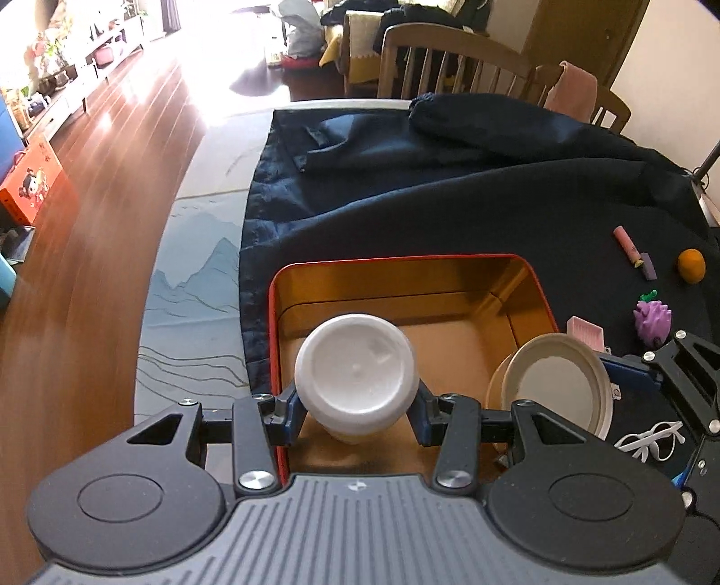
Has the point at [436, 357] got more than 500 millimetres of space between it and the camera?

no

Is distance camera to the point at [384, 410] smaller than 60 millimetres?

no

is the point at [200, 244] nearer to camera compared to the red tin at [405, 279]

no

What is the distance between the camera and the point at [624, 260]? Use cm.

The camera is 33.4 centimetres from the point at [624, 260].

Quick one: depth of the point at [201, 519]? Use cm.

Somewhere near 4.5 centimetres.

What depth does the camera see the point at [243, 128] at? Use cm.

Its depth is about 37.4 centimetres.

